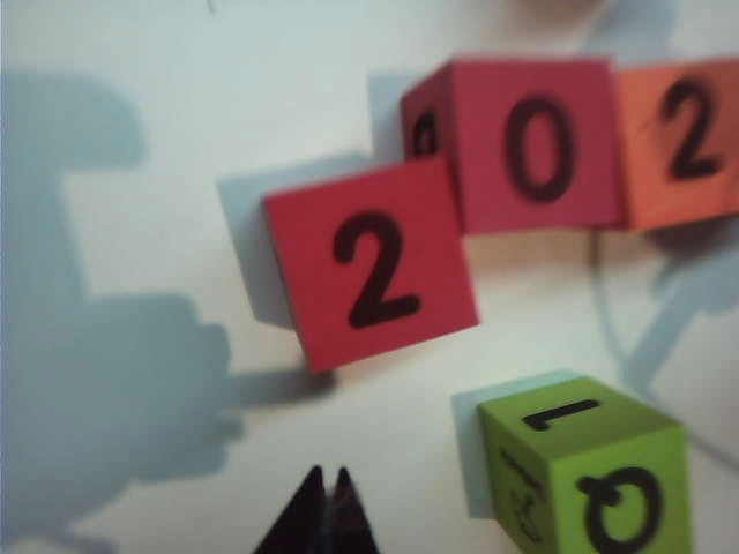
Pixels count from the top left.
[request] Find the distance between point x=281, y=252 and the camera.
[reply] 13.4 cm
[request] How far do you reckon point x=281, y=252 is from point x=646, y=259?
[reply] 16.3 cm
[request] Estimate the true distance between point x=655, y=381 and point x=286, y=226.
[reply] 18.2 cm
